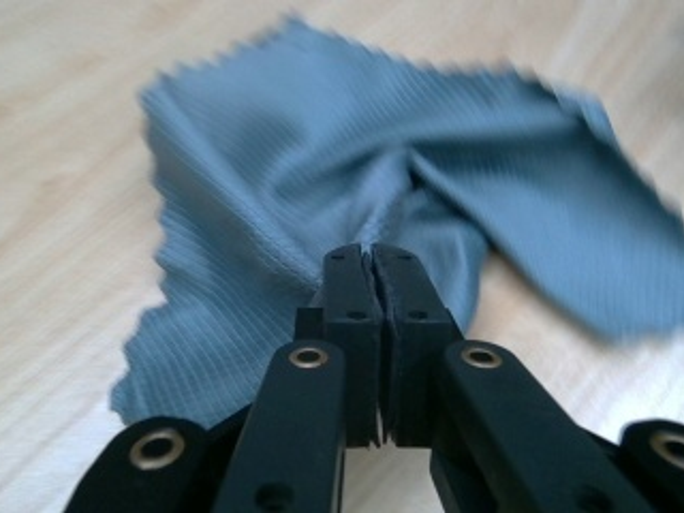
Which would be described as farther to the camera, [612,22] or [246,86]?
[612,22]

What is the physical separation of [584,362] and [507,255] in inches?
1.73

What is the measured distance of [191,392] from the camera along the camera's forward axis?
143 mm

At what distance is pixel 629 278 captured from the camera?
17.0 centimetres

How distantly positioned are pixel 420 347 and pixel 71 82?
0.236 meters

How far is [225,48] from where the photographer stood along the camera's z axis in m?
0.240

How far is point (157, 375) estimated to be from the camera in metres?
0.148

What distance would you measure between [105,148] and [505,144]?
173mm

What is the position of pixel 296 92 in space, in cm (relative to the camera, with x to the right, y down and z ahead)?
(-2.0, -6.9, 19.6)

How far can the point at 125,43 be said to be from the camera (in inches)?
9.57

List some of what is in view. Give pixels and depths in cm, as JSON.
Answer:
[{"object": "cloth", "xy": [317, 182], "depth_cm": 18.3}]

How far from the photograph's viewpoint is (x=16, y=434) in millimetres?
144

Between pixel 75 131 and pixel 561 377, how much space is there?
22.6 centimetres

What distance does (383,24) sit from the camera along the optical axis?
0.247m

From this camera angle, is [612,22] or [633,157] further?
[612,22]

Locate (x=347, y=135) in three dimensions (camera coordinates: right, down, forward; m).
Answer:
(0.002, -0.049, 0.189)

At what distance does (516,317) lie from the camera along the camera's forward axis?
0.164 metres

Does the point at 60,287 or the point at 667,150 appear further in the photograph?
the point at 667,150
